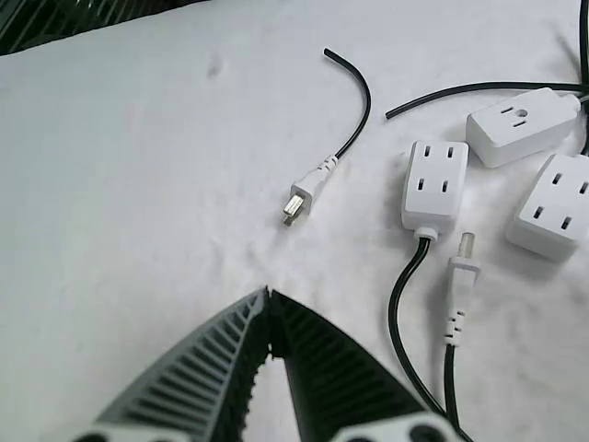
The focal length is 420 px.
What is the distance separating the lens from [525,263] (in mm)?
179

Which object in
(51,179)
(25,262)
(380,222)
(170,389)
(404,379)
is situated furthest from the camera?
(51,179)

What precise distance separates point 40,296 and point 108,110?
135 millimetres

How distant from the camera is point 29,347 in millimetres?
219

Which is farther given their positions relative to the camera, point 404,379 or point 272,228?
point 272,228

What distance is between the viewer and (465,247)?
0.573ft

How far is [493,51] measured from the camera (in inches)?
9.38

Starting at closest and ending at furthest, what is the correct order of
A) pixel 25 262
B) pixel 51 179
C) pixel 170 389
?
1. pixel 170 389
2. pixel 25 262
3. pixel 51 179

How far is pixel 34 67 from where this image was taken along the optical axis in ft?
1.123

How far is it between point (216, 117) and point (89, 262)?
0.379 feet

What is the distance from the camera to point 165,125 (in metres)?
0.276

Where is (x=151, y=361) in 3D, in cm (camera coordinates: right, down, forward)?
(-6.3, 6.8, 19.8)

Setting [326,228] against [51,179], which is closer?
[326,228]

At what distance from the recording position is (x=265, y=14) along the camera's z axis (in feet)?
1.013

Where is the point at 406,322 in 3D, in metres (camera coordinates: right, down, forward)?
(0.051, 0.045, 0.179)

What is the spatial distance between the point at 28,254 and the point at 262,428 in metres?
0.175

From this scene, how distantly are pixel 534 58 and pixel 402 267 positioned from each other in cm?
14.1

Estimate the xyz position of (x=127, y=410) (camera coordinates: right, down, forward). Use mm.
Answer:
(-31, 38, 83)

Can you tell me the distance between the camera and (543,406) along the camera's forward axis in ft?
0.502

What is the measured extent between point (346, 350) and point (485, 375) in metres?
0.089

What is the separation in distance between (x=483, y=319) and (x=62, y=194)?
0.248m

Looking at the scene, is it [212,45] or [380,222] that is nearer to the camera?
[380,222]

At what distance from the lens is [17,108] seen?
0.323 metres
